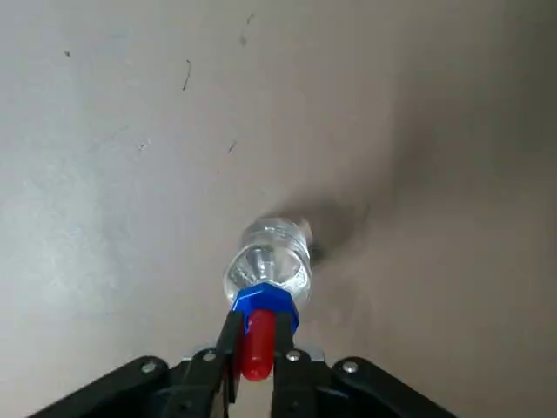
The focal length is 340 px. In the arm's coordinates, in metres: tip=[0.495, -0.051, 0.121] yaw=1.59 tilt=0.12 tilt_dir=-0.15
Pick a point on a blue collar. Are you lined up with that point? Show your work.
Blue collar: at (264, 299)
Where the gripper would land: (261, 328)
Offset right in the image: about 0.001 m
Offset up in the image: about 0.009 m
Image right, in the arm's axes = (cos(yaw), sin(yaw)) = (cos(1.59), sin(1.59)) = (-0.019, 1.000)
Image up, in the arm's axes = (-sin(yaw), cos(yaw)) = (-1.000, -0.019)
Move = offset right * image right + offset up * image up = 0.001 * (-0.019, 1.000) + 0.009 * (-1.000, -0.019) = (-0.009, 0.001) m
Target = tip + move = (0.495, -0.051) + (-0.009, 0.001) = (0.486, -0.050) m
Length of the move = sqrt((-0.009)^2 + 0.001^2) = 0.009 m
Lined up (within 0.02 m)? 0.009 < 0.02, so yes
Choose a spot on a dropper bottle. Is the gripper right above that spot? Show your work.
Dropper bottle: at (280, 247)
Where the gripper would land: (261, 328)
Offset right in the image: about 0.008 m
Offset up in the image: about 0.016 m
Image right, in the arm's axes = (cos(yaw), sin(yaw)) = (cos(1.59), sin(1.59)) = (-0.019, 1.000)
Image up, in the arm's axes = (-sin(yaw), cos(yaw)) = (-1.000, -0.019)
Move = offset right * image right + offset up * image up = 0.008 * (-0.019, 1.000) + 0.016 * (-1.000, -0.019) = (-0.016, 0.008) m
Target = tip + move = (0.495, -0.051) + (-0.016, 0.008) = (0.479, -0.043) m
Length of the move = sqrt((-0.016)^2 + 0.008^2) = 0.018 m
Lined up (within 0.02 m)? 0.018 < 0.02, so yes
